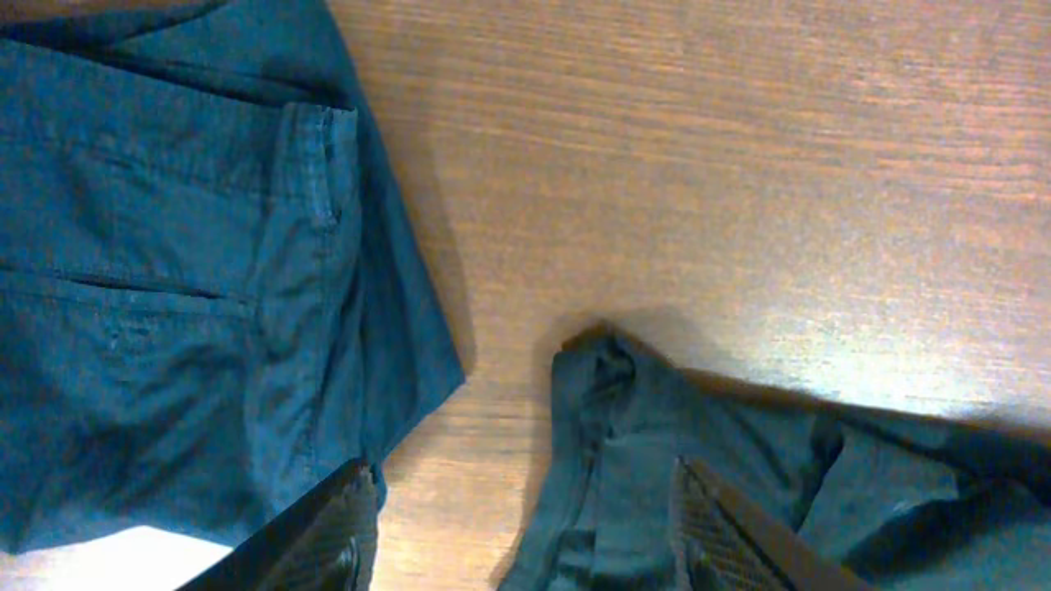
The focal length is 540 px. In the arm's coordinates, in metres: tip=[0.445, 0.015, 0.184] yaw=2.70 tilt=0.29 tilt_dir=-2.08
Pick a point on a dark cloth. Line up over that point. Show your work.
Dark cloth: pixel (227, 355)
Spot straight below the gripper: (518, 299)
Gap right in the picture ≈ -0.147 m
Gap up in the picture ≈ -0.028 m
Picture right, in the arm's axes = (cos(yaw), sin(yaw)) = (cos(2.70), sin(2.70)) = (-0.904, 0.427)
Picture up, in the arm's axes = (-sin(yaw), cos(yaw)) = (-0.427, -0.904)
Move = gap right × picture right + gap up × picture up = -0.147 × (-0.904, 0.427) + (-0.028) × (-0.427, -0.904) = (0.145, -0.037) m
Target = tip + move = (0.445, 0.015) + (0.145, -0.037) = (0.590, -0.022) m
Length of the move = √(0.145² + (-0.037)²) = 0.150 m
Lined up to begin with (within 0.02 m)? 0.150 ≥ 0.02, so no
